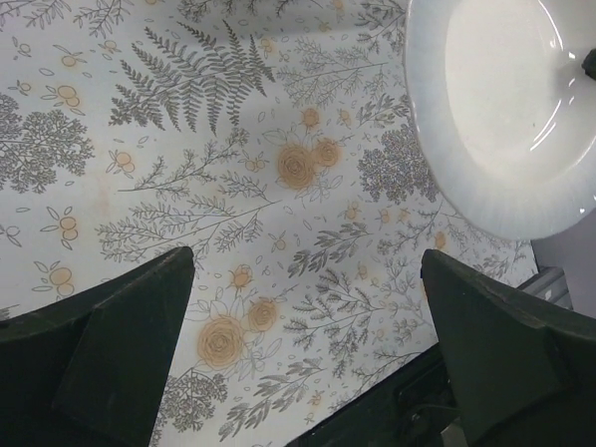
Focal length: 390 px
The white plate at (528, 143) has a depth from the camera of 9 in.
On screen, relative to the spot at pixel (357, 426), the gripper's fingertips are higher.
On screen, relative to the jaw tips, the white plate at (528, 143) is higher.
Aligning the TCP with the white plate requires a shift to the right.
